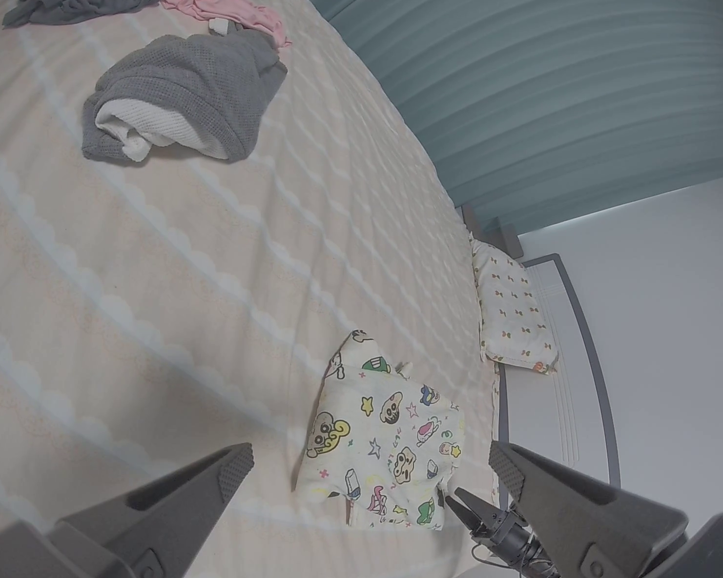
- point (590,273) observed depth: 1.061 m
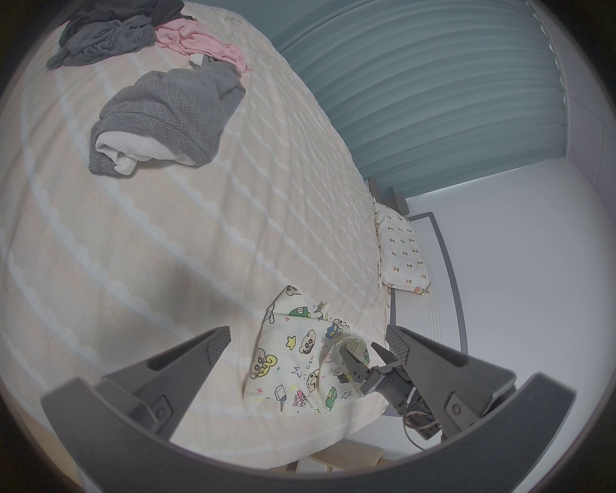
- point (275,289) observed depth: 0.282 m
